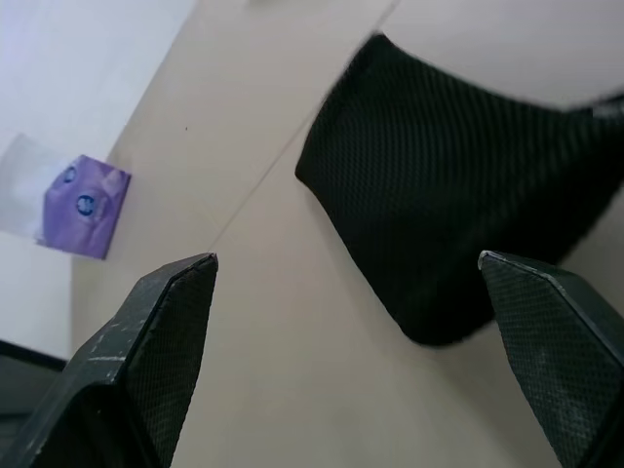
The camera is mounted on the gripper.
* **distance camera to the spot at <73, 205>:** 17.3 inches
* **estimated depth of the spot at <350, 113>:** 7.3 inches
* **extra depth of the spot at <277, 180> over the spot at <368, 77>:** 2.8 inches
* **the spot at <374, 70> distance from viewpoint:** 6.9 inches
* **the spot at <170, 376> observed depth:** 2.7 inches
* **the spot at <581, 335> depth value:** 2.5 inches
